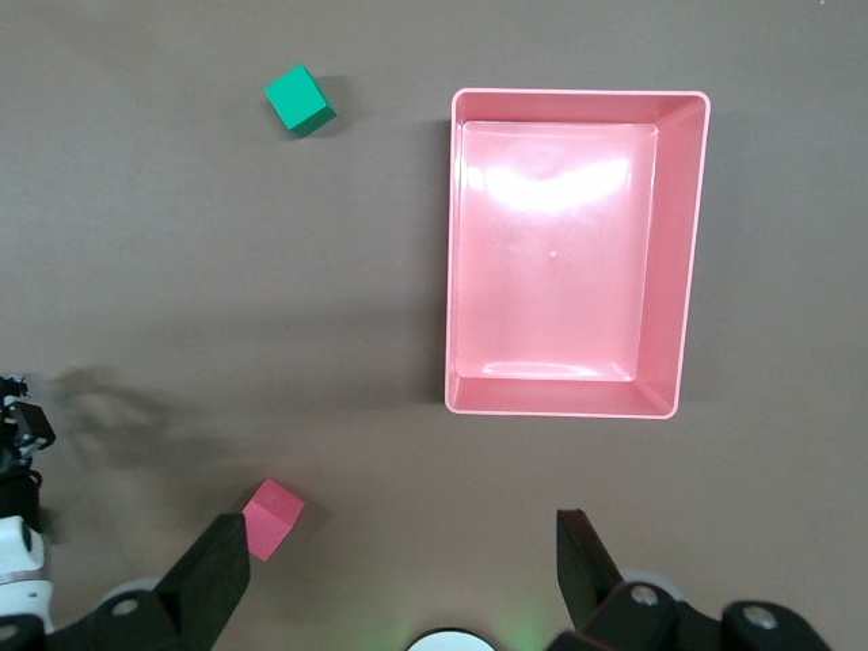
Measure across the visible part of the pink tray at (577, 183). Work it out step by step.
Real size ≈ 32.6 cm
Opposite edges: (573, 414), (581, 91)
Size in the image = √((581 − 573)² + (414 − 91)²) = 323 px
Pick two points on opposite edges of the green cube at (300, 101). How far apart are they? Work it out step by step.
Real size ≈ 4.8 cm
Opposite edges: (280, 115), (319, 90)
Size in the image = √((319 − 280)² + (115 − 90)²) = 46 px
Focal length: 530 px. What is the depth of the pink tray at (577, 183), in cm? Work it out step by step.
Depth = focal length × real size ÷ size in the image = 530 × 32.6 ÷ 323 = 53.5 cm
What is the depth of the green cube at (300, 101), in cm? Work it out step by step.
Depth = focal length × real size ÷ size in the image = 530 × 4.8 ÷ 46 = 55.3 cm
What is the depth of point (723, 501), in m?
0.66
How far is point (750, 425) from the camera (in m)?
0.64
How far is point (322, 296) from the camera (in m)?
0.63
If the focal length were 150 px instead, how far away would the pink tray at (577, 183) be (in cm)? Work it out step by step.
Depth = focal length × real size ÷ size in the image = 150 × 32.6 ÷ 323 = 15.1 cm
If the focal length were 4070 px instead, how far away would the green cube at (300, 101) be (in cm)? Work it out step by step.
Depth = focal length × real size ÷ size in the image = 4070 × 4.8 ÷ 46 = 424.7 cm
